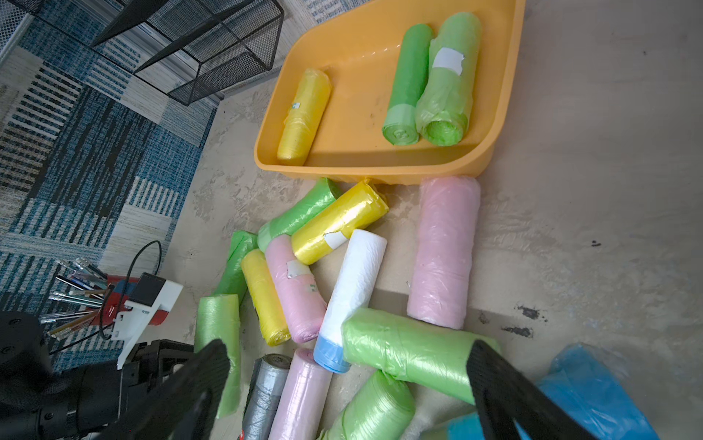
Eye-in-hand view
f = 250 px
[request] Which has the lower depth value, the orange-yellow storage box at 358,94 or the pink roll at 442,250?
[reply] pink roll
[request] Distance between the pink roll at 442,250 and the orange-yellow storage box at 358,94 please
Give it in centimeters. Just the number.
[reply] 29.0
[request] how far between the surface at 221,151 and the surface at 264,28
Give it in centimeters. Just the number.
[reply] 28.5
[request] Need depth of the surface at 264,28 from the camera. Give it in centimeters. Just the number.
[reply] 50.3
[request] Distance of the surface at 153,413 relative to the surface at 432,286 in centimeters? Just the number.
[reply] 21.0
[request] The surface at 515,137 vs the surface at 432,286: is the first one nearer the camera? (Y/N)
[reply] N.
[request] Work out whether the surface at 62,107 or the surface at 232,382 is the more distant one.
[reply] surface at 62,107
